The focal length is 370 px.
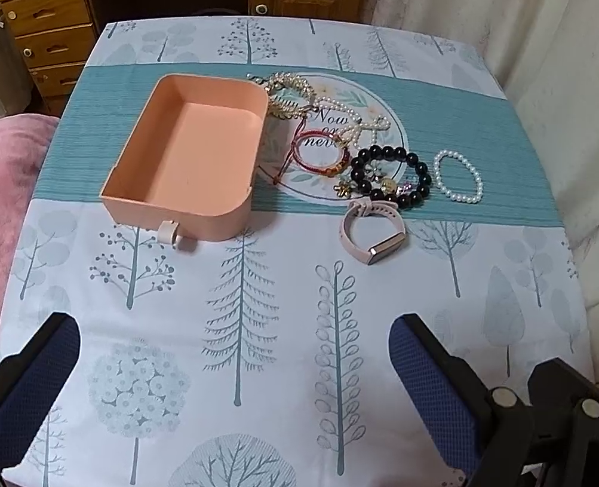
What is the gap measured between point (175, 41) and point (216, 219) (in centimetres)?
33.7

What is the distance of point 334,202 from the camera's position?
37.3cm

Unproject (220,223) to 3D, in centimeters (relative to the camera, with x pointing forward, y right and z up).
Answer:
(31.0, -6.8, 1.7)

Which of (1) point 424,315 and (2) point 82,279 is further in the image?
(1) point 424,315

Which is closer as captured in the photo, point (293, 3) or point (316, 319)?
point (316, 319)

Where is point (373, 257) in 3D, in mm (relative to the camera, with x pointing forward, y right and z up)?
(335, 69, -13)

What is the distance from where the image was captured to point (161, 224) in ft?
1.034

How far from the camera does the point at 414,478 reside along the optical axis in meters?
0.268

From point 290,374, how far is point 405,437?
121 millimetres

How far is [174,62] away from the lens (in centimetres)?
43.8

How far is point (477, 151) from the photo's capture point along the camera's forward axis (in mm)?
439

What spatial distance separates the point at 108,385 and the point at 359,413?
0.214 m

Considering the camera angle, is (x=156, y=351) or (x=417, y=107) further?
(x=417, y=107)

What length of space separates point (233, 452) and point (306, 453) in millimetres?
59

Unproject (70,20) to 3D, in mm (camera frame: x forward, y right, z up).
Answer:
(828, -692, 704)

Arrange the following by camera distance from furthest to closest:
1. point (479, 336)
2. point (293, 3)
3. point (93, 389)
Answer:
1. point (293, 3)
2. point (479, 336)
3. point (93, 389)

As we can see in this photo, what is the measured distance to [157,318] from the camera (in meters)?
0.298

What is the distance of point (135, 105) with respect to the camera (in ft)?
1.302

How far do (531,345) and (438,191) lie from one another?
207 mm

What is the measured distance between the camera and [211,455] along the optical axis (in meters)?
0.257

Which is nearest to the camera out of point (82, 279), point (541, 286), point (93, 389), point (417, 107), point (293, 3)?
point (93, 389)

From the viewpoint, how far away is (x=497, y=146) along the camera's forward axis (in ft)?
1.480

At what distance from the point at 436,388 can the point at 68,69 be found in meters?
1.404
